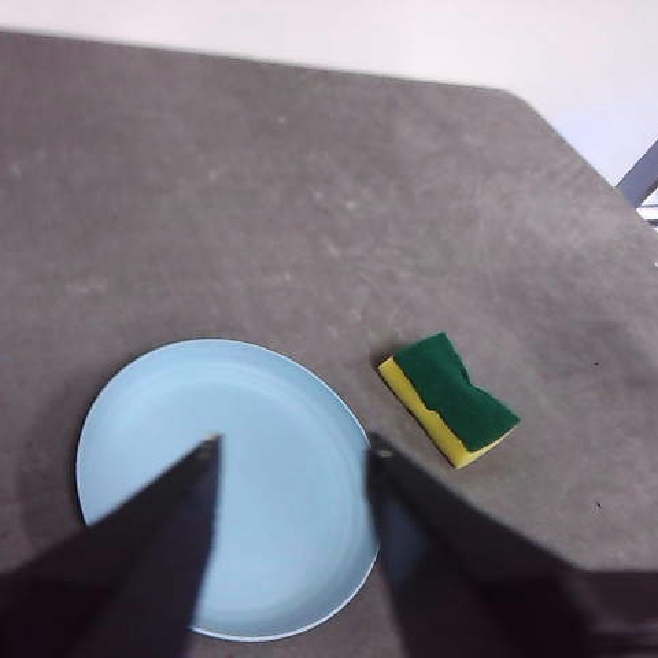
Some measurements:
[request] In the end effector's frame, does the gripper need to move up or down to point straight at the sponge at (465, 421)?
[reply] Down
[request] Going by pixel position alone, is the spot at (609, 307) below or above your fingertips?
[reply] Above
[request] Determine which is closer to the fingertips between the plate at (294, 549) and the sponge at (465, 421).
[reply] The plate
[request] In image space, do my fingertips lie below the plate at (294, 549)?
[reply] No
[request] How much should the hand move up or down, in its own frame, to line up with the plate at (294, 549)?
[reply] 19.7 cm down
